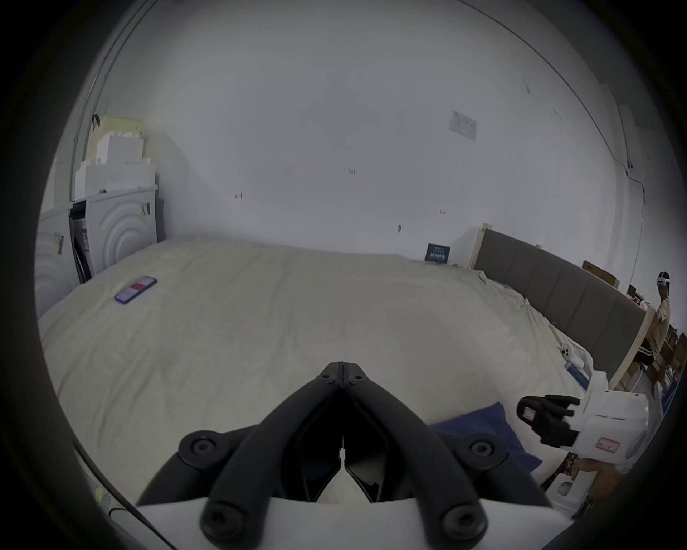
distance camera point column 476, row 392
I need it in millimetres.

About 334 millimetres

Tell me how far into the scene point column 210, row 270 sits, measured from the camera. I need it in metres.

About 0.658 metres

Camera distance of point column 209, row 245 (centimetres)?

About 91.9 centimetres

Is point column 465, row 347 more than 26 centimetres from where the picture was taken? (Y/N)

Y

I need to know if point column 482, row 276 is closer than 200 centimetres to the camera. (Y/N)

Y

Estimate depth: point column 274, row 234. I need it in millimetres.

About 1150 millimetres

